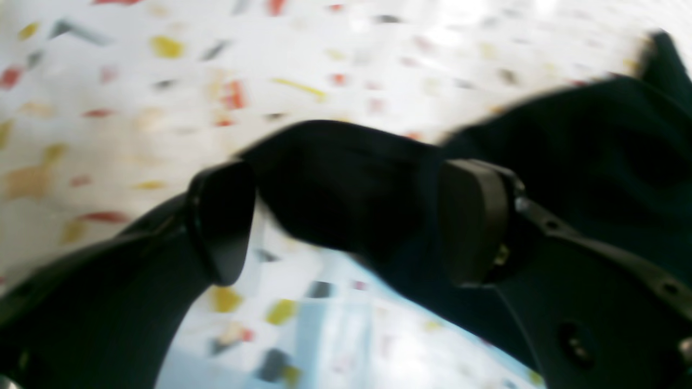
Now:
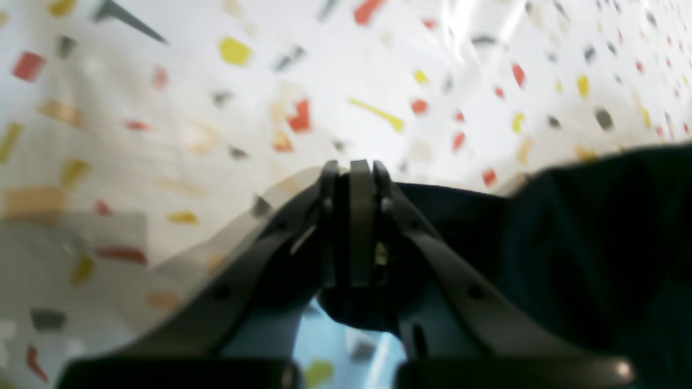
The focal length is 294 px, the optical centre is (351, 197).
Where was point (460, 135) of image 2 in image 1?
[379, 100]
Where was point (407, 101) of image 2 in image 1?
[326, 77]
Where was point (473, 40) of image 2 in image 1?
[379, 20]
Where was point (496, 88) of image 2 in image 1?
[406, 59]
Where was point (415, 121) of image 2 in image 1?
[336, 92]
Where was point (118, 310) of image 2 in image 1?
hidden
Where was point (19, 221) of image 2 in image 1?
[15, 198]
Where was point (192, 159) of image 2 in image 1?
[147, 137]
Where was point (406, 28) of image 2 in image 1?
[316, 14]
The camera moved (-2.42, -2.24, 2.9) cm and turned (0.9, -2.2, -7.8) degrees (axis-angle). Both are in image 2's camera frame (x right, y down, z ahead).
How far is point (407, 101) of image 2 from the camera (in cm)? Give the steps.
Match in image 1: (326, 77)
Lens distortion: small
Without the rotation = (326, 77) rotated by (-0.9, 2.2, 7.8) degrees = (353, 81)
Disparity in x = 353 − 407 = -54 px
Pixels from centre = 353 − 351 = 2 px
Depth = (focal length × move right − pixels from centre × move ahead) ÷ disparity = (294 × (-2.42) − 2 × 2.9) ÷ (-54) = (-711.48 − 5.8) ÷ (-54) = -717.28 ÷ (-54) = 13.3 cm
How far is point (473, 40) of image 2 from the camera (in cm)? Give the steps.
Match in image 1: (379, 20)
Lens distortion: small
Without the rotation = (379, 20) rotated by (-0.9, 2.2, 7.8) degrees = (414, 31)
Disparity in x = 414 − 473 = -59 px
Pixels from centre = 414 − 351 = 63 px
Depth = (focal length × move right − pixels from centre × move ahead) ÷ disparity = (294 × (-2.42) − 63 × 2.9) ÷ (-59) = (-711.48 − 182.7) ÷ (-59) = -894.18 ÷ (-59) = 15.2 cm
